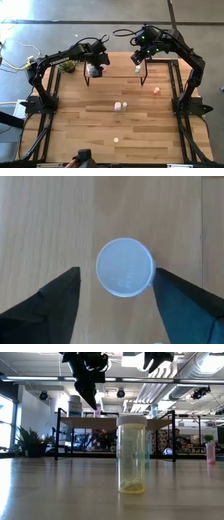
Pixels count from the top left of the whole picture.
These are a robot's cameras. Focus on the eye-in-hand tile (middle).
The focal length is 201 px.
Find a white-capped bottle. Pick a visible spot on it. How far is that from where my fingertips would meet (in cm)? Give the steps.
Where the fingertips would meet: pixel (121, 277), depth ≈ 11.0 cm
White-capped bottle: pixel (125, 267), depth ≈ 8.9 cm
Ahead = object depth − fingertip depth = 8.9 − 11.0 = -2.1 cm
Right of the fingertips ≈ 0.0 cm
Down from the fingertips ≈ -0.8 cm
Straight-line distance = √(ahead² + right² + down²) = √((-2.1)² + 0.0² + (-0.8)²) = 2.2 cm
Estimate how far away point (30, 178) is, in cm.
17.1
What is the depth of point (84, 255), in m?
0.156
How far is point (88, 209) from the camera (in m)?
0.158
